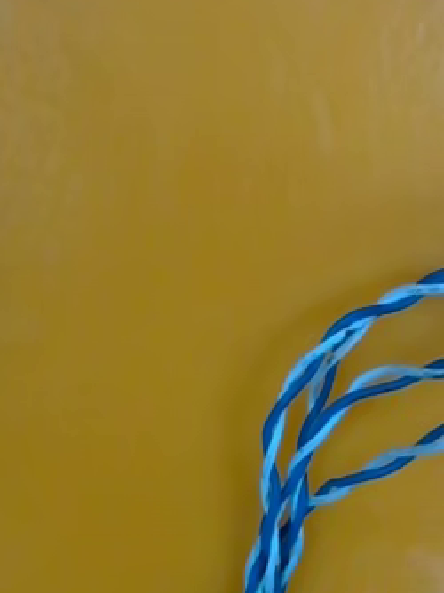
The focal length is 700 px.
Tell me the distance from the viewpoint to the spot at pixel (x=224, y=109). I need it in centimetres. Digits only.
8.1

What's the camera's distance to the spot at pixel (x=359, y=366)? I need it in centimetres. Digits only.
8.6

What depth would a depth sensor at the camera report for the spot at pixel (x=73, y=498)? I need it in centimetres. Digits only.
8.9

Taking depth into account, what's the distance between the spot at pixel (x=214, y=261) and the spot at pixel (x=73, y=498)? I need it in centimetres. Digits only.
3.5

